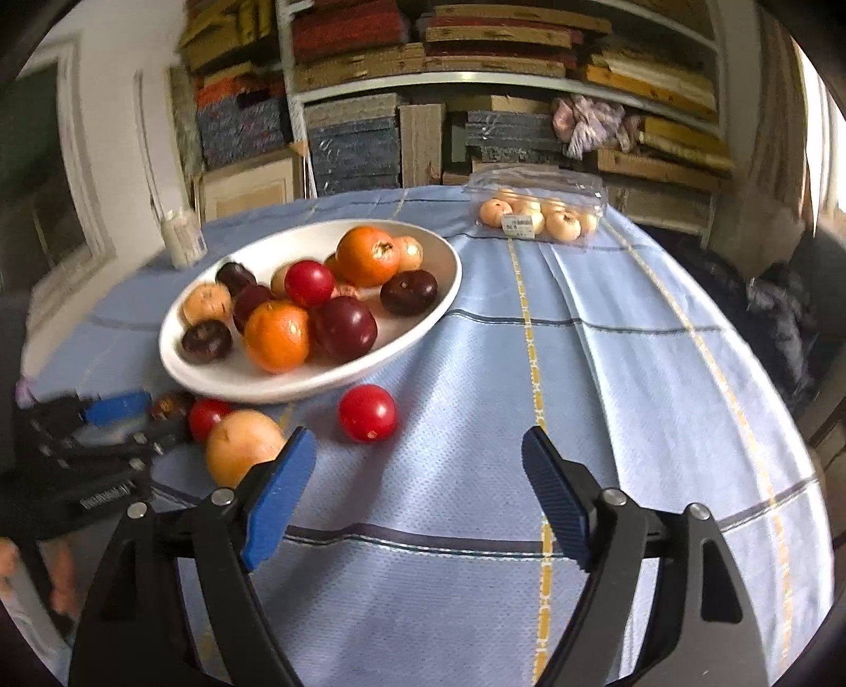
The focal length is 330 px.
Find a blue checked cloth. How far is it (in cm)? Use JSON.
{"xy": [403, 573], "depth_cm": 11.6}
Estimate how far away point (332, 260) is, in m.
0.250
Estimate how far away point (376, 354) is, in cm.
16.7
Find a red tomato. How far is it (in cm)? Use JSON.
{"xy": [365, 409], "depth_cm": 16.0}
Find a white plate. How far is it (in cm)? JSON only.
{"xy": [233, 378], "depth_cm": 20.0}
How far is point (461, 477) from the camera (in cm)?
15.1
